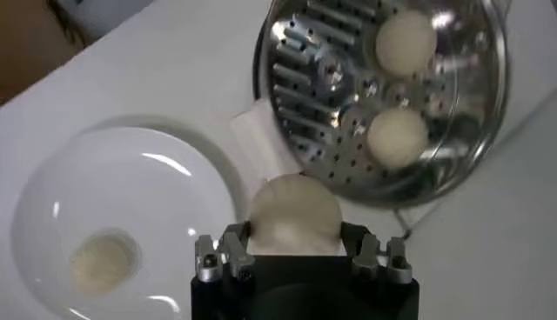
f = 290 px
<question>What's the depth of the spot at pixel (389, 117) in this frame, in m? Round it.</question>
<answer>Depth: 0.35 meters.</answer>
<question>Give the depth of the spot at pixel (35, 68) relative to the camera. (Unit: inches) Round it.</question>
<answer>Maybe 41 inches.</answer>
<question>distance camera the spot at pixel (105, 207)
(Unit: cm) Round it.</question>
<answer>It's 44 centimeters away.</answer>
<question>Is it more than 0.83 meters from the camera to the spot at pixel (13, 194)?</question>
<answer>No</answer>
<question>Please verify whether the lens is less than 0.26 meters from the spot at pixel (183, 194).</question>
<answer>No</answer>
